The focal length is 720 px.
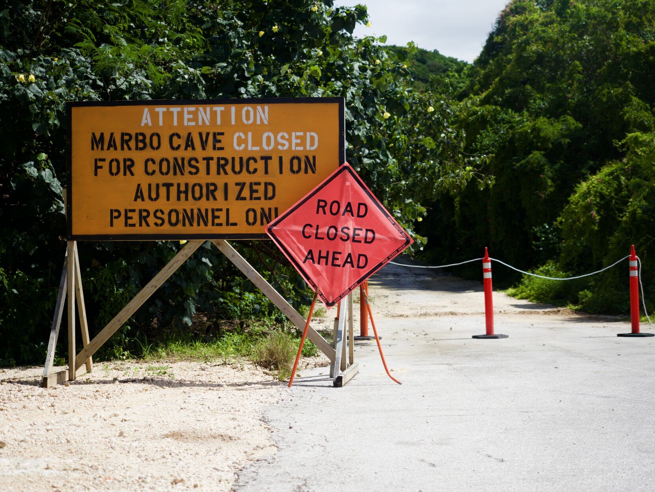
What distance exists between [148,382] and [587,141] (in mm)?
19094

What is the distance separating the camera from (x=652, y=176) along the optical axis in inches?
587

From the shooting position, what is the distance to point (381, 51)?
1112 cm

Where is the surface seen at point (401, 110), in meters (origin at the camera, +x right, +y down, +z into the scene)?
(1.11, -2.03, 10.75)

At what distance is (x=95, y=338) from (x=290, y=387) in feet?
6.96

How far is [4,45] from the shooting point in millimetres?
9047

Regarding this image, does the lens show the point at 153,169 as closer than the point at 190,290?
Yes

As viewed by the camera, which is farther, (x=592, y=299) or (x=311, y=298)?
(x=592, y=299)

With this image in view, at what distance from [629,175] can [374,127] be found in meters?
8.61

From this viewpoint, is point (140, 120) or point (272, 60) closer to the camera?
point (140, 120)

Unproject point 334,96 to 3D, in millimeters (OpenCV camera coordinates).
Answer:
(99, -2032, 9758)

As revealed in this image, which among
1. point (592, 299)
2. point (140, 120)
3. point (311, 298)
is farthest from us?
point (592, 299)

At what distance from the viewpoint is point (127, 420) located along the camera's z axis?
5.33 m

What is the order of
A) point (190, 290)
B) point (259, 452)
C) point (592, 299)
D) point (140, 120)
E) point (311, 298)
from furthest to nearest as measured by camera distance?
point (592, 299) → point (311, 298) → point (190, 290) → point (140, 120) → point (259, 452)

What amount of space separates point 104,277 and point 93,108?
211 centimetres

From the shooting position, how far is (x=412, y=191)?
1238cm

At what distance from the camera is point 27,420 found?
5.44 m

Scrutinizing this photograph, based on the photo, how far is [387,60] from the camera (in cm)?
1103

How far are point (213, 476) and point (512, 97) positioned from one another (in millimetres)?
26684

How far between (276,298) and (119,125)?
7.95ft

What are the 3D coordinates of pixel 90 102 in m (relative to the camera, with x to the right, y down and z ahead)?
(-2.45, -1.48, 7.43)

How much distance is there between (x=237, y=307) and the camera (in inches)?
436

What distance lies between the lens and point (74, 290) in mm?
7480
